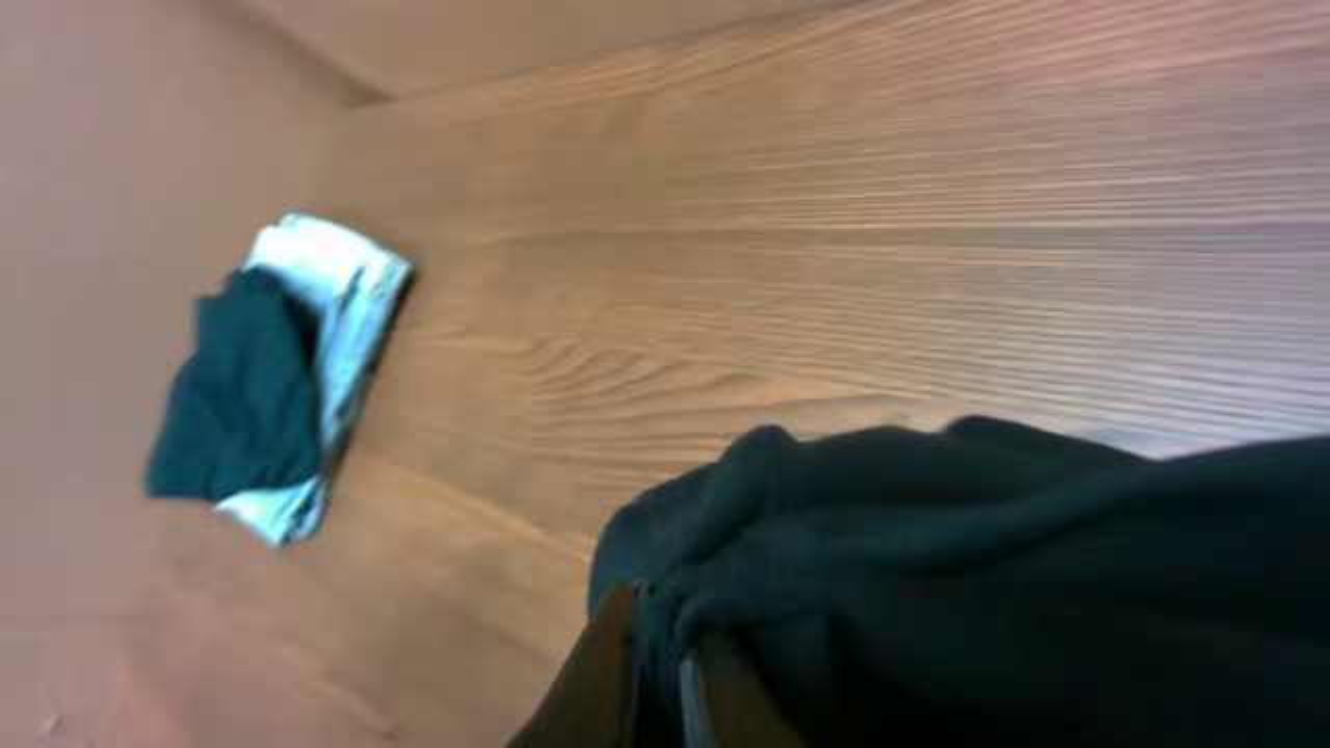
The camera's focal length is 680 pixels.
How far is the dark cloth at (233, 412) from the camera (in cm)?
60.5
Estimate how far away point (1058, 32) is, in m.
0.35
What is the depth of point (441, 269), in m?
0.60
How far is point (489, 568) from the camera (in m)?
0.45
